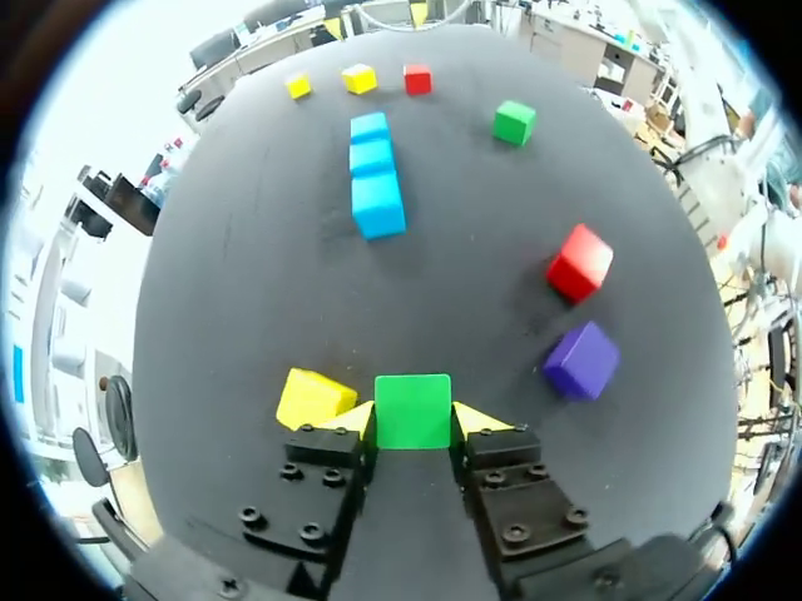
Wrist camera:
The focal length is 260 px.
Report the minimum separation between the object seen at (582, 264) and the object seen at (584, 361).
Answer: ~2.1 cm
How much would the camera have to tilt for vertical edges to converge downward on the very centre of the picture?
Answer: ~20°
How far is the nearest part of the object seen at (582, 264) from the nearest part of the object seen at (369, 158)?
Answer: ~12.1 cm
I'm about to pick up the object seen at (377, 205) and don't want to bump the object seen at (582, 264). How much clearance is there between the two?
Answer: ~9.5 cm
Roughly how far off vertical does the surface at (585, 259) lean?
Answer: ~89°
